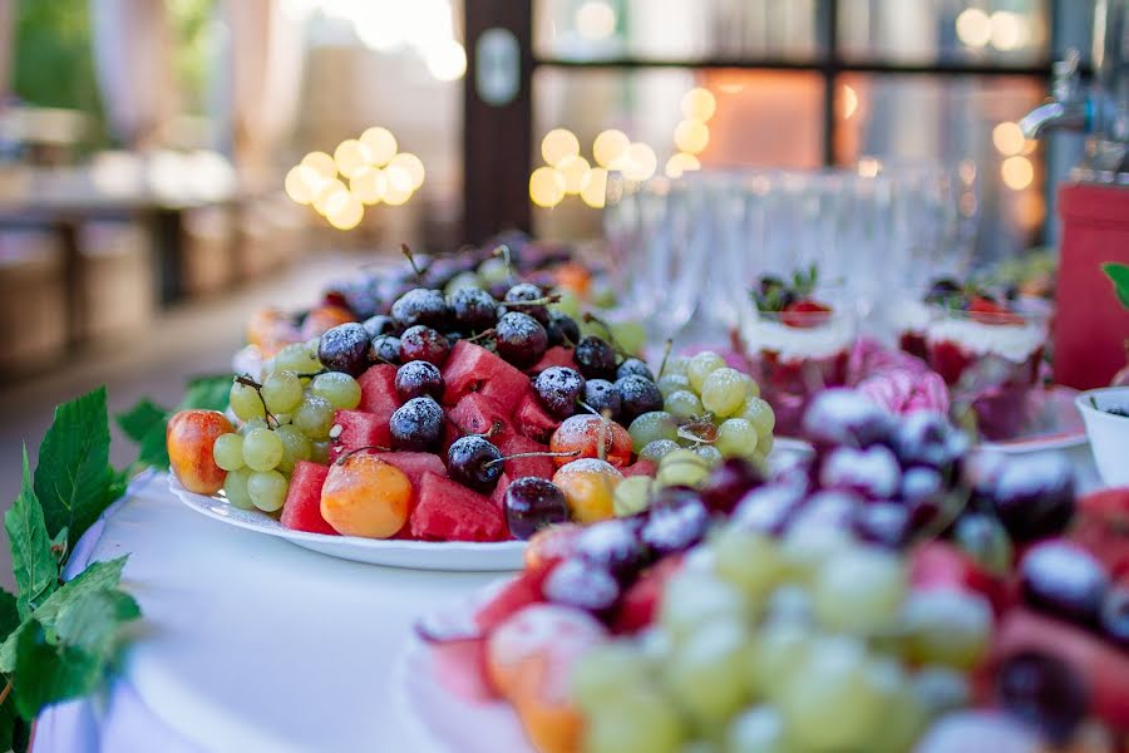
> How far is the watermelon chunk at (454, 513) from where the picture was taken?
0.811 m.
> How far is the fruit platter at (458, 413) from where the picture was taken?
0.860 m.
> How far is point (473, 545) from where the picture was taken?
0.787 m.
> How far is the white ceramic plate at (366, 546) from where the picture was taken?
0.798 m.
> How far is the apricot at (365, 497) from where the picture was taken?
0.802 m.
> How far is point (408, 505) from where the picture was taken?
0.817 m.
